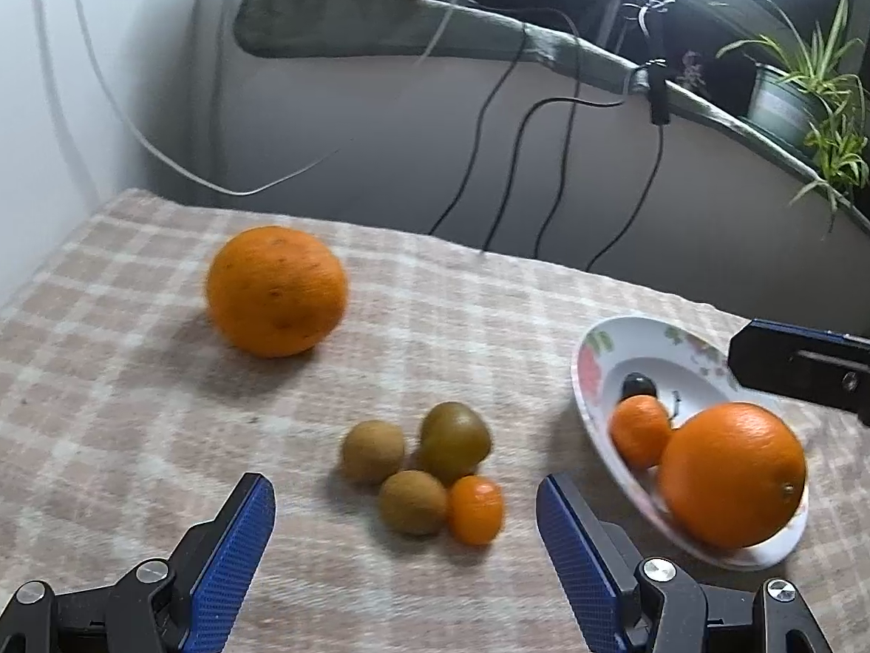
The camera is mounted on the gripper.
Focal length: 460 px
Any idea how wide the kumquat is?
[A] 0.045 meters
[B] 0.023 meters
[B] 0.023 meters
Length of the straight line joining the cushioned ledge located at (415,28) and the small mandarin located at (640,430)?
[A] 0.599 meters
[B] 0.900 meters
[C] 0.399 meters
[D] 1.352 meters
[C] 0.399 meters
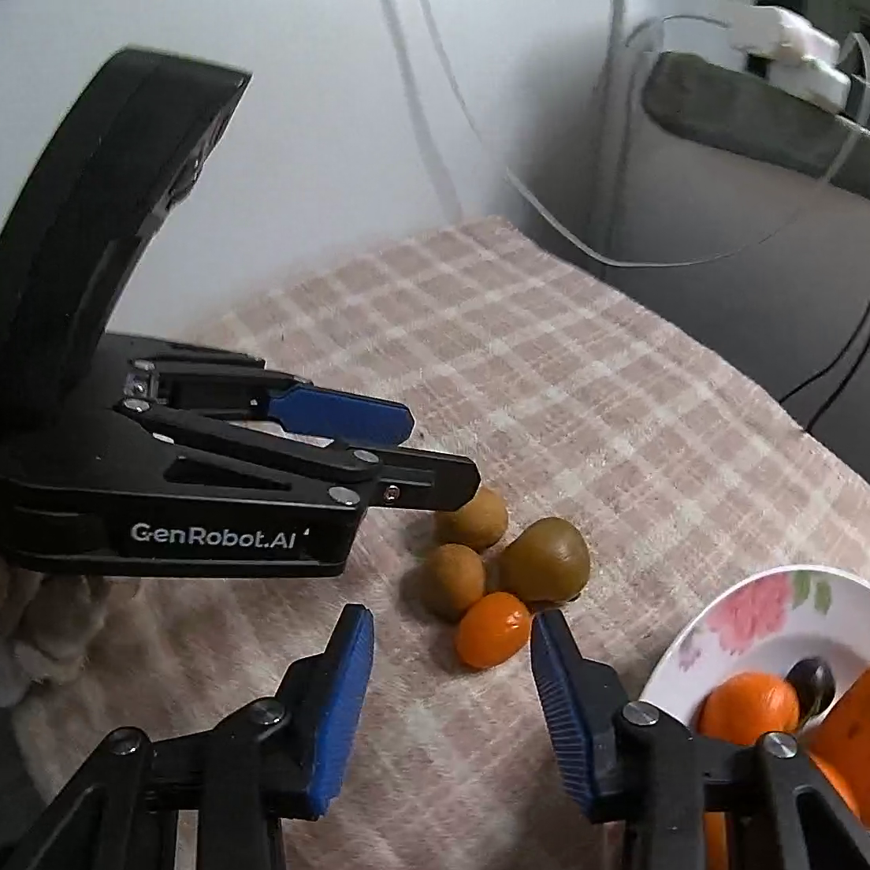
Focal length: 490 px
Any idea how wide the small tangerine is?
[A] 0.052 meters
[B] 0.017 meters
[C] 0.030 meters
[C] 0.030 meters
